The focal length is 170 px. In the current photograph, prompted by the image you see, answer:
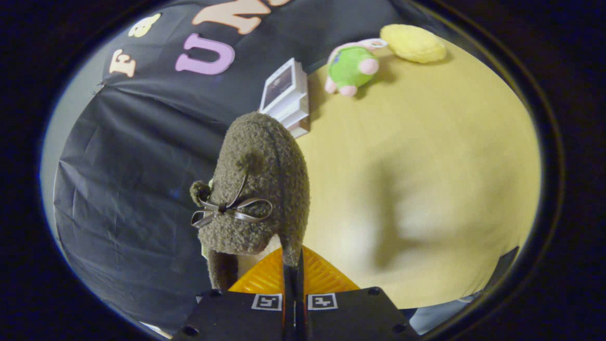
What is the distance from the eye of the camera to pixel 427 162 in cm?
22.9

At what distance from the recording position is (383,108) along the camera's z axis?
1.058ft

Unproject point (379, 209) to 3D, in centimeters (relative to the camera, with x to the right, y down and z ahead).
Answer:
(13.3, 7.4, 26.7)

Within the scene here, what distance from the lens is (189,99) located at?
798 mm

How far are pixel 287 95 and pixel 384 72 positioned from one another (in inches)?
10.69

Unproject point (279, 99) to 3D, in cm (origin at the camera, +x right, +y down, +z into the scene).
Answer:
(-6.2, -22.7, 43.4)

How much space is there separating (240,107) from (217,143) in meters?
0.32

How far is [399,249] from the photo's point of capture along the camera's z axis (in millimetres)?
212

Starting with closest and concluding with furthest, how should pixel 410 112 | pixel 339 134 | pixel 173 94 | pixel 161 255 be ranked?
pixel 410 112
pixel 339 134
pixel 161 255
pixel 173 94

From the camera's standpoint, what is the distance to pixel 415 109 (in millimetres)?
263

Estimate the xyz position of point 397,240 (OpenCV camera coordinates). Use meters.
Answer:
(0.153, 0.125, 0.222)

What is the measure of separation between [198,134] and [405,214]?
115.5cm

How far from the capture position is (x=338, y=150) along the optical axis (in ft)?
1.25

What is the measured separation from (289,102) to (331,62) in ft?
0.58

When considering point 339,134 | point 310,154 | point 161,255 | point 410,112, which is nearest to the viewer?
point 410,112

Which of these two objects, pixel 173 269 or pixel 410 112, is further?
pixel 173 269

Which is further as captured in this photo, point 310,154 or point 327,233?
point 310,154

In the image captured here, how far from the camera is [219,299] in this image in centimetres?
5.2

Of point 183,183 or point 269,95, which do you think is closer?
point 269,95

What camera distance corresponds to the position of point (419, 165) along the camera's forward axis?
0.784ft

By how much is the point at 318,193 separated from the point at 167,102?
3.731ft

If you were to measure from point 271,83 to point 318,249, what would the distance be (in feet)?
2.05

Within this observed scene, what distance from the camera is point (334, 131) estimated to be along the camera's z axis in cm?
41.0
